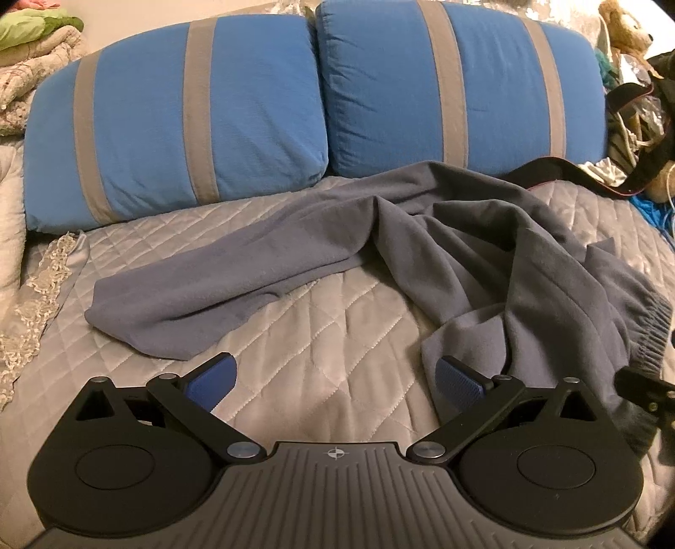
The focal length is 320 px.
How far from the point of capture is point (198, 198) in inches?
18.49

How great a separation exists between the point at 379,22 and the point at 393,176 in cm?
27.8

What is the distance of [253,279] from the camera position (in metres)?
0.289

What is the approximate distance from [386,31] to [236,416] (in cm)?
53.6

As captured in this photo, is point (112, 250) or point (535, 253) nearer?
point (535, 253)

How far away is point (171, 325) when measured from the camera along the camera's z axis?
260 mm

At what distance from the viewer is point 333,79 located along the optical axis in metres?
0.408

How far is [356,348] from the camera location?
0.239m

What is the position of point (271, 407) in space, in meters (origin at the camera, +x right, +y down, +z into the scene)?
(-0.045, 0.085, 0.205)

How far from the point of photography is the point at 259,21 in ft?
1.234

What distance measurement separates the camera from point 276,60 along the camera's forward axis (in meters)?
0.394

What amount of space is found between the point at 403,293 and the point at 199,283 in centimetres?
19.9

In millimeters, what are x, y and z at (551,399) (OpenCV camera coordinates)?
(62, 33, 70)

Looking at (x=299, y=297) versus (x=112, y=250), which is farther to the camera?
(x=112, y=250)

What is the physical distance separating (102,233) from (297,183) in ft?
1.135

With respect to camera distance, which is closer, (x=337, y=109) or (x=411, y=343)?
(x=411, y=343)

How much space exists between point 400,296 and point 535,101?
449 mm

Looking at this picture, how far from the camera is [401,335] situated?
25.0cm

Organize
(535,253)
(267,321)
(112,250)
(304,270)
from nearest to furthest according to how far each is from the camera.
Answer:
(535,253) → (267,321) → (304,270) → (112,250)

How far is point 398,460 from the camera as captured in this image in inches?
2.23

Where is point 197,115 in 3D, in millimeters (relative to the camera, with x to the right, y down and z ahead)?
(-211, -257, 396)

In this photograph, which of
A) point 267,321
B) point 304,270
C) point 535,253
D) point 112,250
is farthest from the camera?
point 112,250

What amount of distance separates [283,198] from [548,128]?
47.4cm
